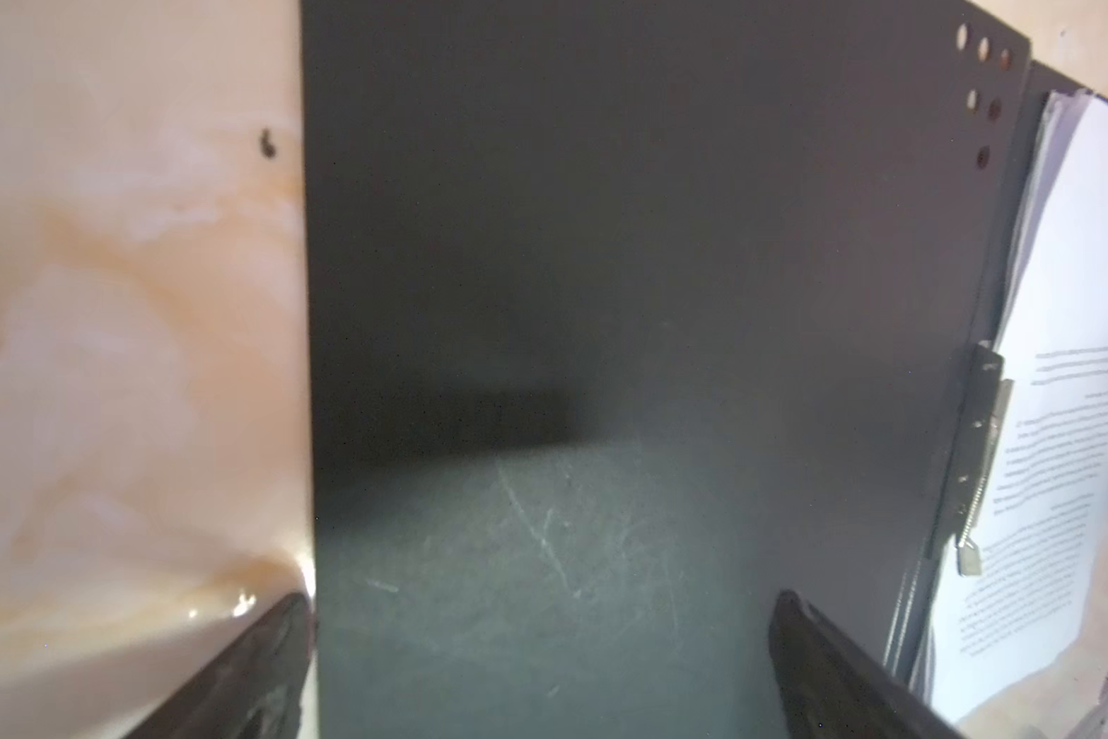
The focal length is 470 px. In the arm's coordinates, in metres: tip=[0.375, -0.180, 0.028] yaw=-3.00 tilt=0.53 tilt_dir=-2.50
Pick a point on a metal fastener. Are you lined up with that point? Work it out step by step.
Metal fastener: at (981, 454)
Going straight down, the gripper lands at: (495, 564)
Offset right in the image ≈ 0.235 m
Offset up in the image ≈ -0.020 m, after correcting for the viewing angle (in raw pixels, the point is above the landing spot)
Image right, in the arm's axes = (cos(yaw), sin(yaw)) = (cos(-3.00), sin(-3.00)) = (-0.990, -0.141)
Image up, in the arm's axes = (-sin(yaw), cos(yaw)) = (0.141, -0.990)
Move = offset right × image right + offset up × image up = 0.235 × (-0.990, -0.141) + (-0.020) × (0.141, -0.990) = (-0.235, -0.013) m
New position = tip + move = (0.375, -0.180) + (-0.235, -0.013) = (0.140, -0.193) m
Distance to move = √((-0.235)² + (-0.013)²) = 0.235 m
Lined up (within 0.02 m)? 0.235 ≥ 0.02, so no
